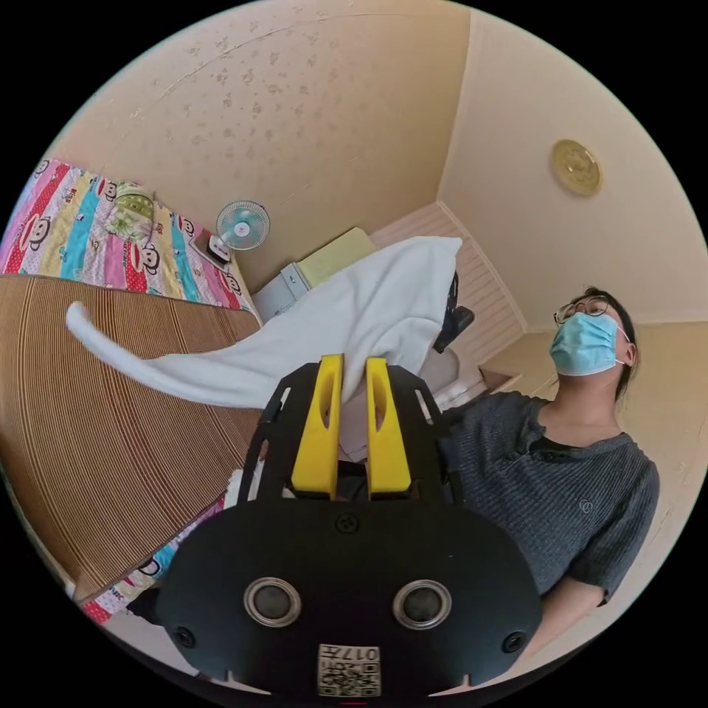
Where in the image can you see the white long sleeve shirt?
(346, 317)

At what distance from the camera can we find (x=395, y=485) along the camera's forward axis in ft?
0.204

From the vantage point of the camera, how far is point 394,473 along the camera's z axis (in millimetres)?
66

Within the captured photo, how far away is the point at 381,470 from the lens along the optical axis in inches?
2.63

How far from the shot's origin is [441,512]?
0.156ft

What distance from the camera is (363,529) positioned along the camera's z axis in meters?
0.045

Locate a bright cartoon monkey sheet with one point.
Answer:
[89,236]

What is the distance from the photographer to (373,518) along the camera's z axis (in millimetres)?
48

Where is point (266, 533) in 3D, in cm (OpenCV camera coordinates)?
(-2.5, 4.6, 4.2)

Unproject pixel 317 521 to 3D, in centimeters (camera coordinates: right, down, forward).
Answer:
(-1.1, 4.3, 4.6)

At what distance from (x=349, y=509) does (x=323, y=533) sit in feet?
0.033

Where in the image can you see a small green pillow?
(131,211)

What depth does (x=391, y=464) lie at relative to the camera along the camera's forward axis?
0.068 m

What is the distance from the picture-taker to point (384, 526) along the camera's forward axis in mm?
46

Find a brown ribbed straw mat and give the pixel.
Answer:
(110, 414)
